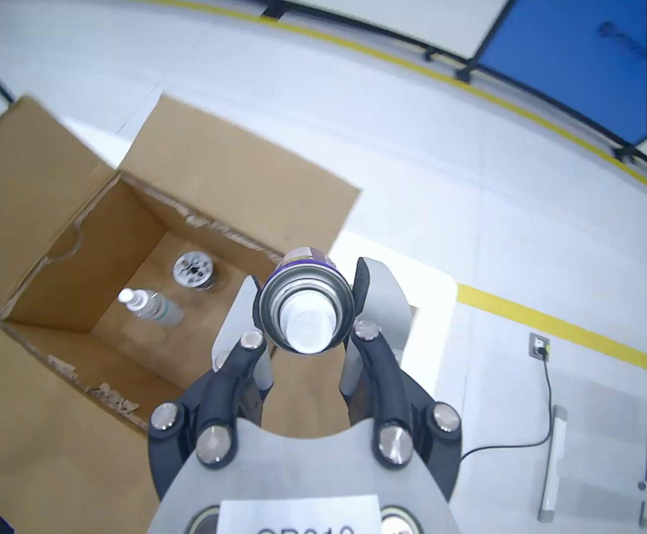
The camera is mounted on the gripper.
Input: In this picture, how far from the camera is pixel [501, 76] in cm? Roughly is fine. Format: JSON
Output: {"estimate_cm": 161}
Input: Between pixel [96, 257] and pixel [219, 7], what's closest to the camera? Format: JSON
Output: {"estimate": "pixel [96, 257]"}
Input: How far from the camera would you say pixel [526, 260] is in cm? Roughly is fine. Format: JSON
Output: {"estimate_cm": 124}
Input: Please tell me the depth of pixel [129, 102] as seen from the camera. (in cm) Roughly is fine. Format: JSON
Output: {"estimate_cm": 130}
